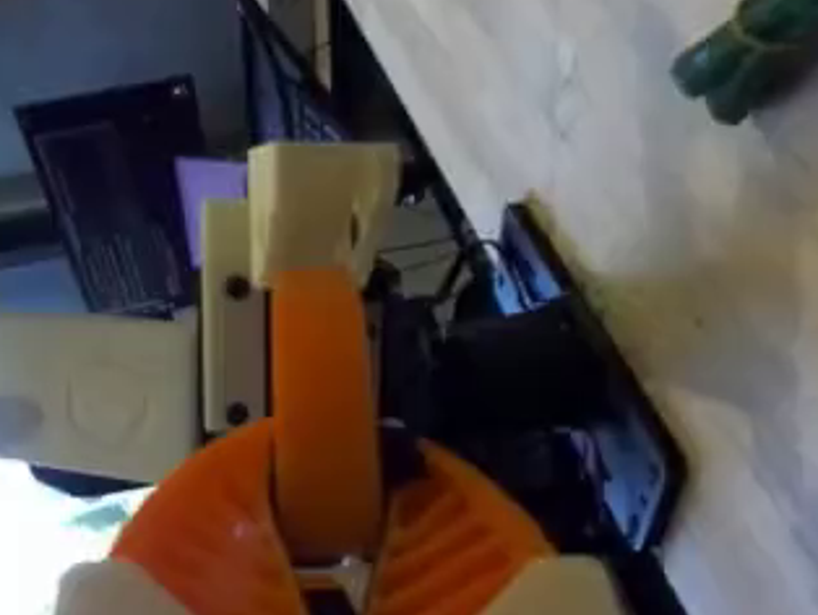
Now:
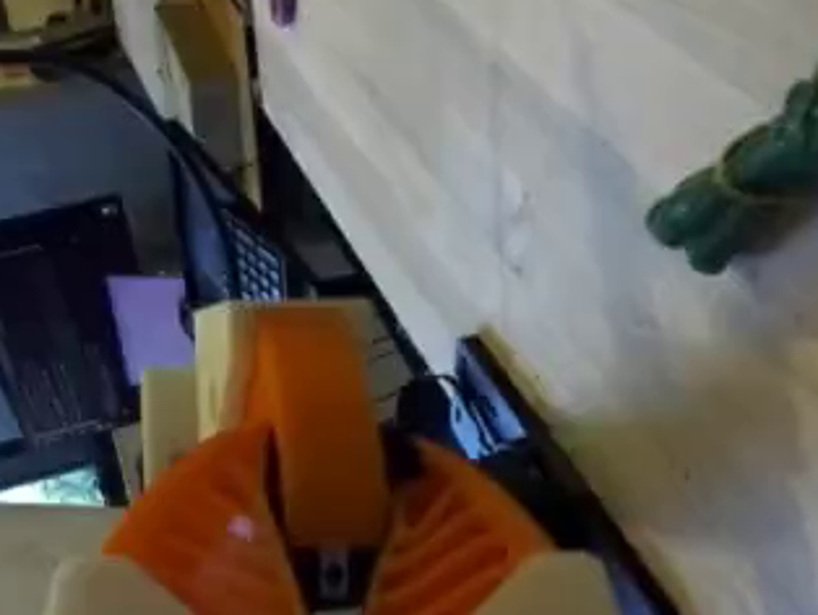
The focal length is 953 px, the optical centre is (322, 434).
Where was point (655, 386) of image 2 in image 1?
[677, 241]
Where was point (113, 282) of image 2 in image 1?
[181, 164]
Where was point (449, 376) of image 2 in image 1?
[494, 241]
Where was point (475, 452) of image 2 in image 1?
[512, 312]
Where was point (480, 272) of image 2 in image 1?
[531, 139]
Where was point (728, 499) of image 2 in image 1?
[730, 342]
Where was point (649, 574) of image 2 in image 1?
[658, 421]
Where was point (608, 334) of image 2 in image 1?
[640, 193]
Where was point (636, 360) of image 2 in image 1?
[663, 216]
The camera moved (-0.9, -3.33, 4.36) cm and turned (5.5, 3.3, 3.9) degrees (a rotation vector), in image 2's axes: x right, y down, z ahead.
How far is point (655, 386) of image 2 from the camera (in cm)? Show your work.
In image 1: (677, 241)
Lens distortion: small
Without the rotation = (677, 241) rotated by (-5.5, -3.3, -3.9) degrees = (600, 316)
Parallax in y = 316 − 386 = -70 px
Pixels from centre = 316 − 434 = -118 px
Depth = (focal length × move down − pixels from centre × move ahead) / parallax = (953 × (-3.33) − (-118) × 4.36) / (-70) = (-3173.49 − (-514.48)) / (-70) = -2659.01 / (-70) = 38.0 cm
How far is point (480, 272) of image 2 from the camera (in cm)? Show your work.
In image 1: (531, 139)
Lens distortion: small
Without the rotation = (531, 139) rotated by (-5.5, -3.3, -3.9) degrees = (453, 228)
Parallax in y = 228 − 272 = -44 px
Pixels from centre = 228 − 434 = -206 px
Depth = (focal length × move down − pixels from centre × move ahead) / parallax = (953 × (-3.33) − (-206) × 4.36) / (-44) = (-3173.49 − (-898.16)) / (-44) = -2275.33 / (-44) = 51.7 cm
